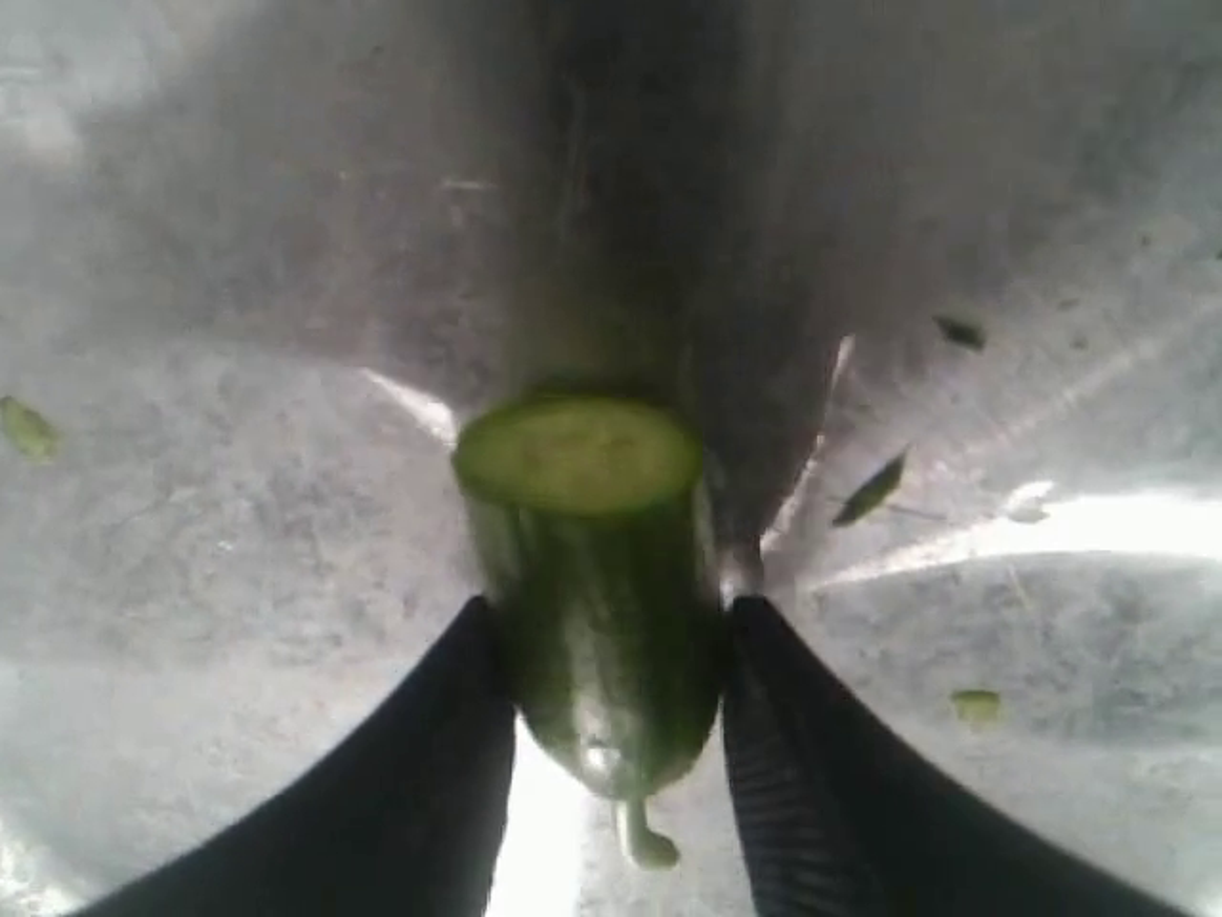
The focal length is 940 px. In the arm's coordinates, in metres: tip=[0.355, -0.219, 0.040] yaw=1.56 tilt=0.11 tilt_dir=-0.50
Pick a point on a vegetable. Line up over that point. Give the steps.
Vegetable: at (583, 554)
Where the gripper would land: (620, 666)
Error right in the picture ≈ -0.003 m
Error up in the picture ≈ 0.028 m
Picture right, in the arm's axes = (cos(yaw), sin(yaw)) = (cos(1.56), sin(1.56)) = (0.011, 1.000)
Picture up, in the arm's axes = (-sin(yaw), cos(yaw)) = (-1.000, 0.011)
Move = error right * picture right + error up * picture up = -0.003 * (0.011, 1.000) + 0.028 * (-1.000, 0.011) = (-0.028, -0.003) m
New position = tip + move = (0.355, -0.219) + (-0.028, -0.003) = (0.327, -0.222) m
Distance to move = sqrt((-0.028)^2 + (-0.003)^2) = 0.028 m
Lined up before the move (within 0.02 m)? 0.028 >= 0.02, so no
